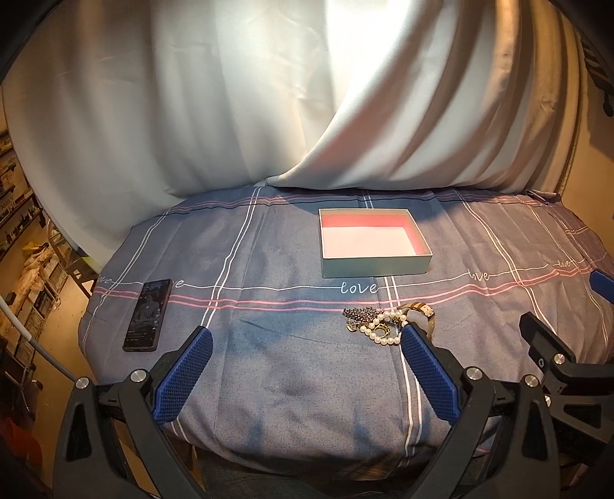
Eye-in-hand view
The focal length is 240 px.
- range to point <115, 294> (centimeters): 40.7
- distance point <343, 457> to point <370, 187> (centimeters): 58.3
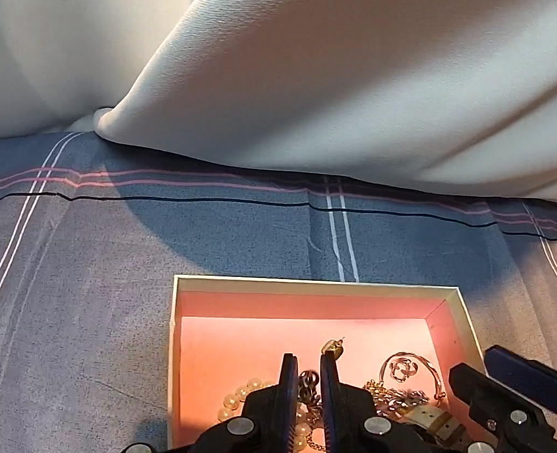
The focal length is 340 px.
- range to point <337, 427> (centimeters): 7.3
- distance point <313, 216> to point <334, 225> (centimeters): 2.1
